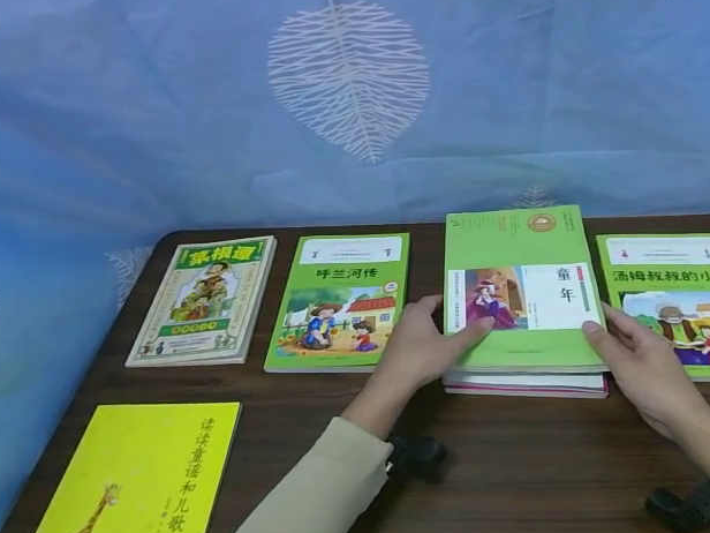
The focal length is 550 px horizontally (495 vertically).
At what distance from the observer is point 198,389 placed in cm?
65.6

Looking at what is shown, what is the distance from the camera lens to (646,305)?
1.975 feet

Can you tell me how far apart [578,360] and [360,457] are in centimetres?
24.0

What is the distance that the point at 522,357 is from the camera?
55.2 cm

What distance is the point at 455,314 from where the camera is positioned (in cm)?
59.5

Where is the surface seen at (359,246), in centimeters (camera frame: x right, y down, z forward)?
(0.6, -3.0, 74.5)

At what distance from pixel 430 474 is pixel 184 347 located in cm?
32.7

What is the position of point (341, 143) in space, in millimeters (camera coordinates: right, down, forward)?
(-15, -159, 637)

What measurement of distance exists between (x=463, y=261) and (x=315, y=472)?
1.008 ft

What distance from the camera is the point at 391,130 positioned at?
0.618m

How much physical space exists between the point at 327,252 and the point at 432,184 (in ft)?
0.572

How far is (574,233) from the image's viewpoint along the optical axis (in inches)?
24.77

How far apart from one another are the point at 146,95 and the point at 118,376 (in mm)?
356

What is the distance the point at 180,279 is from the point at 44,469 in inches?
10.53

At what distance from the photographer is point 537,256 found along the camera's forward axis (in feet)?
2.034

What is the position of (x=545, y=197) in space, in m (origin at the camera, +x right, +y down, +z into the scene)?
(0.251, -0.100, 0.695)

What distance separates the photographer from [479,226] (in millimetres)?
674

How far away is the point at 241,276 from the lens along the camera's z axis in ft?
2.444
